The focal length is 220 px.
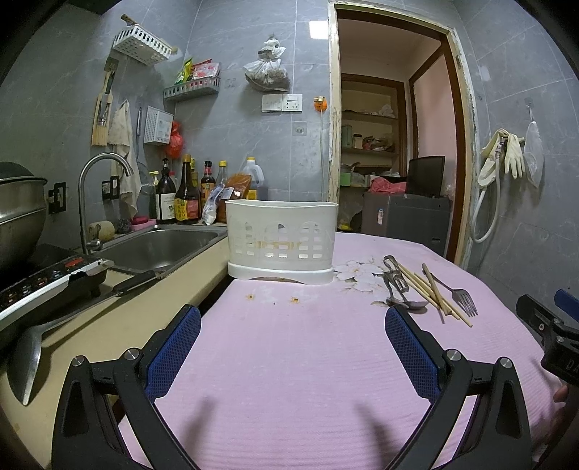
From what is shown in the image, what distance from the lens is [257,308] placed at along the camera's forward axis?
28.1 cm

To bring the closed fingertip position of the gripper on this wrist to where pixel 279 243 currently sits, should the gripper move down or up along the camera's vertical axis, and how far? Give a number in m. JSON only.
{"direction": "up", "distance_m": 0.035}

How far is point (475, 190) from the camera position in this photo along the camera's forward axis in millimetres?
782

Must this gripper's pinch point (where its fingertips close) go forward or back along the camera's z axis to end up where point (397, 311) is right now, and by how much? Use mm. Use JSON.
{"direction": "back", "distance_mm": 35}

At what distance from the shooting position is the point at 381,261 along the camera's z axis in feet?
1.511

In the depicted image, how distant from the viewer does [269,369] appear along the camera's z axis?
0.582 ft

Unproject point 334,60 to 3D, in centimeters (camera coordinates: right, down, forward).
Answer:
(19.7, -82.7, 73.1)

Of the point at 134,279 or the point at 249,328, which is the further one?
the point at 134,279

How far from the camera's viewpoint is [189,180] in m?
0.757

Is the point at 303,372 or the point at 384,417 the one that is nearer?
the point at 384,417

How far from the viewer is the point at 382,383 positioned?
0.156 m

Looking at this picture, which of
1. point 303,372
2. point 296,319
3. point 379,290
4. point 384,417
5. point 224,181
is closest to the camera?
point 384,417

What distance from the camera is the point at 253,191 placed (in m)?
0.822

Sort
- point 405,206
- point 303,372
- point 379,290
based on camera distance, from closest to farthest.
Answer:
point 303,372
point 379,290
point 405,206

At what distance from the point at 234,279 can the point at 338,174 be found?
0.703 metres

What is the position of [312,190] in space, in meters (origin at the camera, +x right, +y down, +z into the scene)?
(0.092, -0.220, 0.902)

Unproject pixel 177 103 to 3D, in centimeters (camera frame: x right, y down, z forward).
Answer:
(-56.6, -69.9, 83.8)

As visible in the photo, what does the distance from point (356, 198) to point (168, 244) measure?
6.054ft

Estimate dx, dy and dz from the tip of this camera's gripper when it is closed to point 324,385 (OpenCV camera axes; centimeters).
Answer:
(2.9, 8.6, 3.0)

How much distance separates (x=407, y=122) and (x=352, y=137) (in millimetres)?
608

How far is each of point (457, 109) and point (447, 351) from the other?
1333mm

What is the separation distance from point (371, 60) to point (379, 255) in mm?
2307

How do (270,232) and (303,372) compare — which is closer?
(303,372)

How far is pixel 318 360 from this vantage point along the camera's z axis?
0.626 ft

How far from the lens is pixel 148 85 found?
2.010 ft

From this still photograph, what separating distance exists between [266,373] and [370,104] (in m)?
2.463

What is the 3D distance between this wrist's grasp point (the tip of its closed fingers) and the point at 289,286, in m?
0.221
